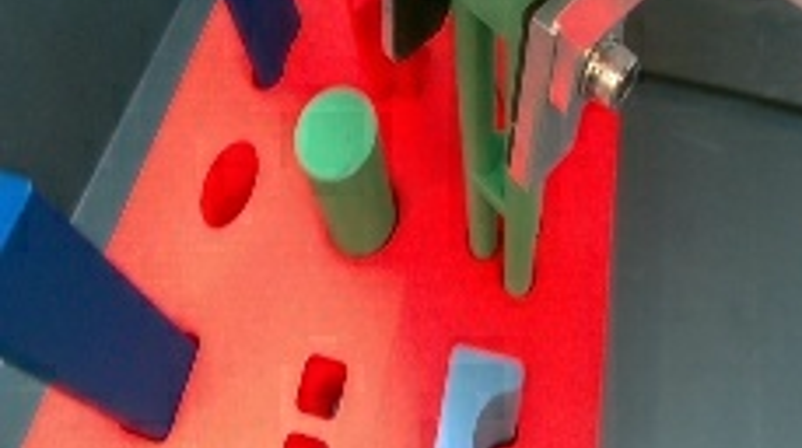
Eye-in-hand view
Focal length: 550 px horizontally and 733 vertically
Give me the width of the green cylinder near x=337, y=134, please.
approximately 1.2 inches
quick check: the green cylinder near x=337, y=134 or the red board closer to cam?
the green cylinder
